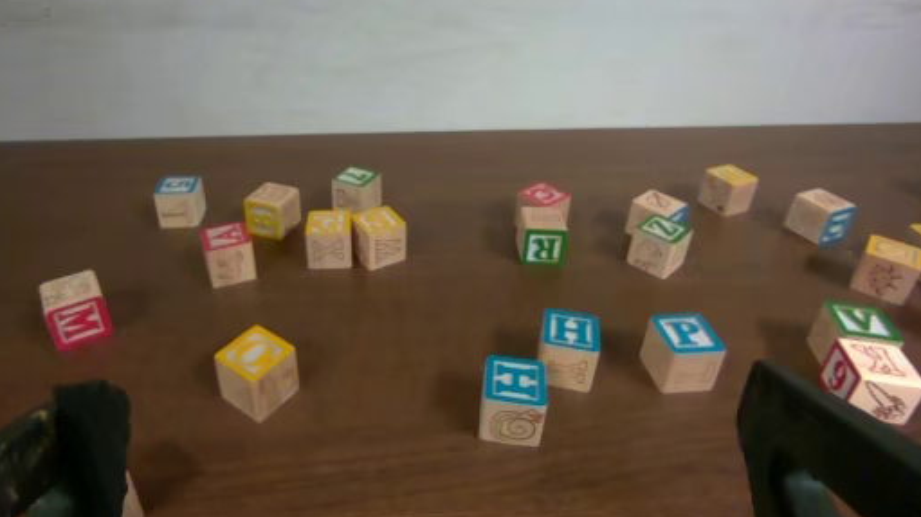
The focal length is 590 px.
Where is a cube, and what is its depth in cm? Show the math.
Pixel: (685, 352)
Edges: (640, 353), (725, 353)
Span in pixels = 725 - 640 = 85 px
True span ≈ 4.5 cm
Distance from the camera = focal length * true span / span in pixels = 590 * 4.5 / 85 = 31.2 cm
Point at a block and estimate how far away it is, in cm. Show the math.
Pixel: (256, 362)
Edges: (226, 399), (288, 344)
Span in pixels = sqrt((288 - 226)^2 + (399 - 344)^2) = 83 px
True span ≈ 4.4 cm
Distance from the camera = focal length * true span / span in pixels = 590 * 4.4 / 83 = 31.3 cm
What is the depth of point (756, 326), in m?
0.372
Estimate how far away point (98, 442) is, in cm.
8.5
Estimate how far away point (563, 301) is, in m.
0.390
